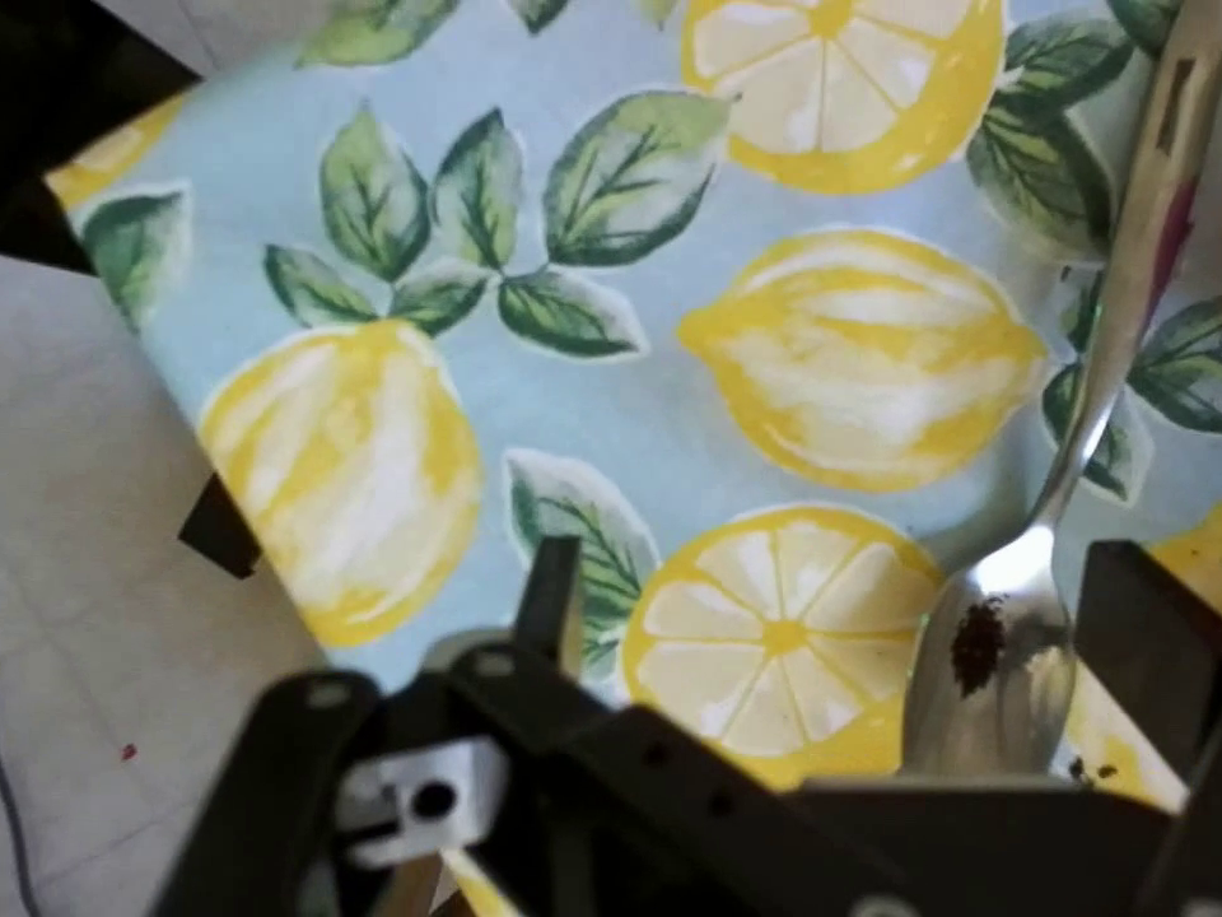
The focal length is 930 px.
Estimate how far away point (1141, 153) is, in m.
0.221
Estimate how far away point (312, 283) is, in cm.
22.4
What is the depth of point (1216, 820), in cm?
8.0
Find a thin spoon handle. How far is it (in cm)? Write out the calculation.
Pixel: (1178, 119)
Edge pixels: (1112, 253), (1172, 270)
Span in pixels = √((1172 − 1112)² + (270 − 253)²) = 62 px
Actual span ≈ 1.5 cm
Distance from the camera = focal length × actual span / span in pixels = 930 × 1.5 / 62 = 22.5 cm
